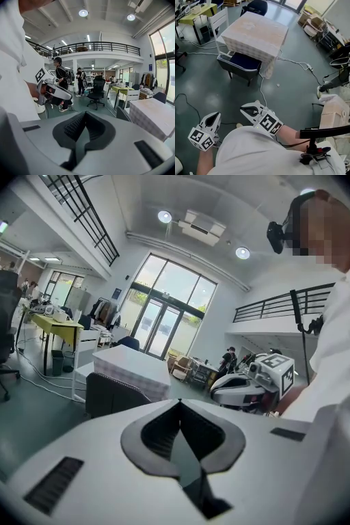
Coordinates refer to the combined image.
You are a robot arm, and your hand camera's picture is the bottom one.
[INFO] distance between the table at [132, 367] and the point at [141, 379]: 0.14 m
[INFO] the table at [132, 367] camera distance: 0.86 m
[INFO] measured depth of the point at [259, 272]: 3.25 m
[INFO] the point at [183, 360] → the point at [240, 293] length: 4.49 m
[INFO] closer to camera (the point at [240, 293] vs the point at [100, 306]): the point at [100, 306]
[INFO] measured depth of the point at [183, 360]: 3.76 m
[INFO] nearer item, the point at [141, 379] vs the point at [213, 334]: the point at [141, 379]
